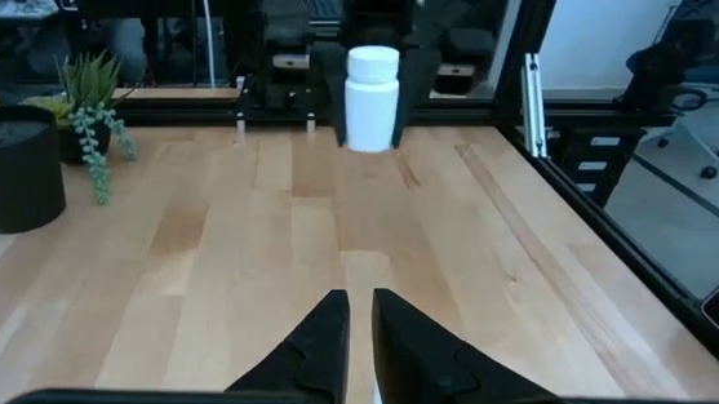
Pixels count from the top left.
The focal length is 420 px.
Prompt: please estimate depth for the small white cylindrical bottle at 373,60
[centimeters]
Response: Approximately 28.6 centimeters.

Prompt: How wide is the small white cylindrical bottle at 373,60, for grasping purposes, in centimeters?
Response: About 3.8 centimeters, judging by the image.

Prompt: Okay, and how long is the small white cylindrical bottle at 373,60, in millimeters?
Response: Estimated 75 millimeters.

